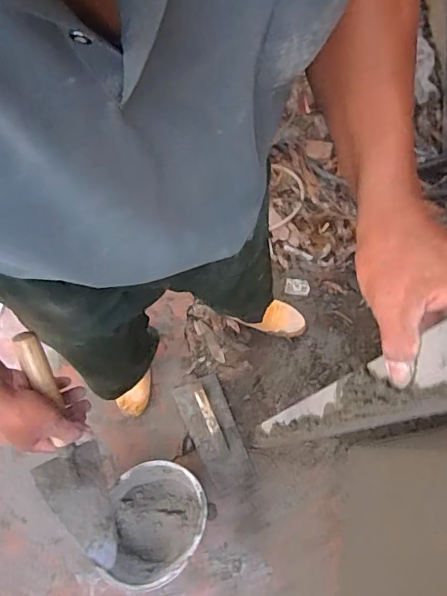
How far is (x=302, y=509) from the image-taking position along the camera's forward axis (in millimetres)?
1233

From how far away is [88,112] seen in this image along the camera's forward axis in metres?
0.261

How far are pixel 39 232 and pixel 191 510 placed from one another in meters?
1.020

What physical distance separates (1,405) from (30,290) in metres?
0.163

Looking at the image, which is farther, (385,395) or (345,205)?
(345,205)

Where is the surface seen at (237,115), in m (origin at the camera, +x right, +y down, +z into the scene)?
(0.009, -0.119, 0.333)

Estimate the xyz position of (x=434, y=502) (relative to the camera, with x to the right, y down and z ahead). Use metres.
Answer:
(0.538, 0.519, 1.225)

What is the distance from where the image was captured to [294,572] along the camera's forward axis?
3.876 ft

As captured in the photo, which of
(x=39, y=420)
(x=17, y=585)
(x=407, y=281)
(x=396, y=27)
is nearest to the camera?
(x=407, y=281)

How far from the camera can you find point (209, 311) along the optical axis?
1.410 m

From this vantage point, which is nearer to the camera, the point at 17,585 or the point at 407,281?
the point at 407,281

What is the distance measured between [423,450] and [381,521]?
0.696 feet

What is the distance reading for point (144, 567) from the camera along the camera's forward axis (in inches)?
44.03

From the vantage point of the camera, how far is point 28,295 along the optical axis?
0.599 m

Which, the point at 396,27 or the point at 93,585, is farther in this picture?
the point at 93,585

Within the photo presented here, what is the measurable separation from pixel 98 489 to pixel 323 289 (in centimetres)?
96.2

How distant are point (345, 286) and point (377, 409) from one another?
107.5cm

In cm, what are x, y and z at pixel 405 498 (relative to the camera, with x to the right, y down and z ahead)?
(46.6, 51.5, 123.7)

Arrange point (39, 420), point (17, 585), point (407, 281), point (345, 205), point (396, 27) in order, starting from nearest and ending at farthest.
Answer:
point (407, 281) < point (396, 27) < point (39, 420) < point (17, 585) < point (345, 205)

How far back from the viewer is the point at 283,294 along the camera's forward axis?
1445 mm

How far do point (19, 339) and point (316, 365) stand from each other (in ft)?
3.110

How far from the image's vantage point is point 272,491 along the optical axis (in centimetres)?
124.4

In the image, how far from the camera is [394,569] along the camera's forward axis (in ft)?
3.880
